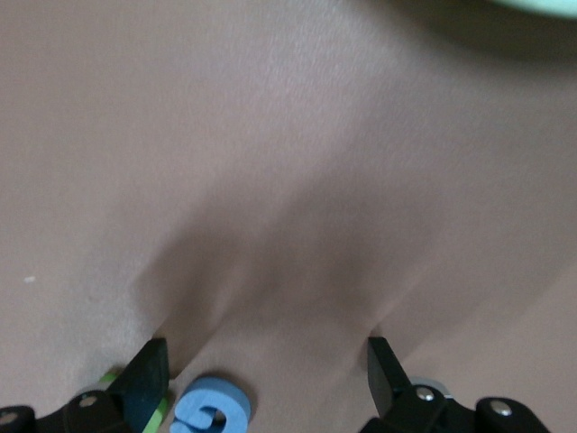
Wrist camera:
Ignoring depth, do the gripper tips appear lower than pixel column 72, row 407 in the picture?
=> no
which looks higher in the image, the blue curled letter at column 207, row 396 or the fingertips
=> the fingertips
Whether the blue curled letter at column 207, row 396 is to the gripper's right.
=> no
